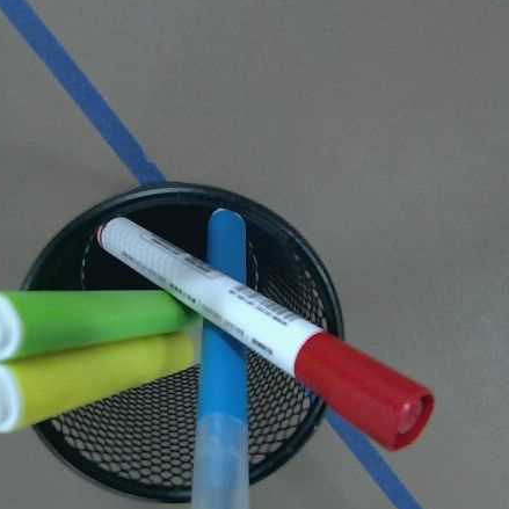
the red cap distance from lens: 4.6 in
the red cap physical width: 0.6 in
